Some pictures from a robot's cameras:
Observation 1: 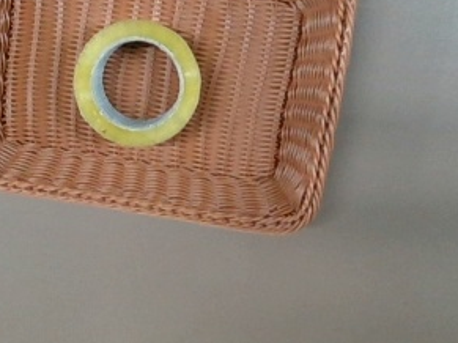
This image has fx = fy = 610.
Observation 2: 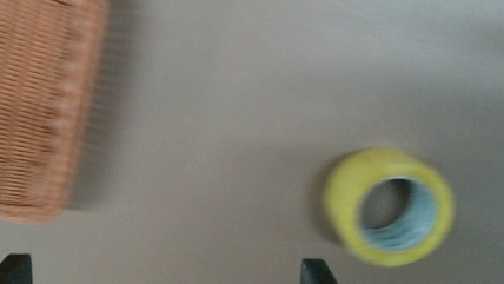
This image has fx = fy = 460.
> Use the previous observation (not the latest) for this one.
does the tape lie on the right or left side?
Left.
